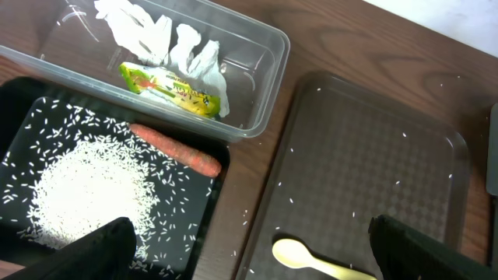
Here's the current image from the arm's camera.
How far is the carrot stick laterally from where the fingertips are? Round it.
Left: 0.08 meters.
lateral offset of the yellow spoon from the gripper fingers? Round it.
Right: 0.05 meters.
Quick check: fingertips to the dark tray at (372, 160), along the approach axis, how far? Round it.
About 0.26 meters.
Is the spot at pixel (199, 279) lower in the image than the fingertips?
Yes.
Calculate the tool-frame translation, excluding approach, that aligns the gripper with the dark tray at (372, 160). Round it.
Right: 0.18 meters; down: 0.12 meters.
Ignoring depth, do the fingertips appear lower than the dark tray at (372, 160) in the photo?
Yes.
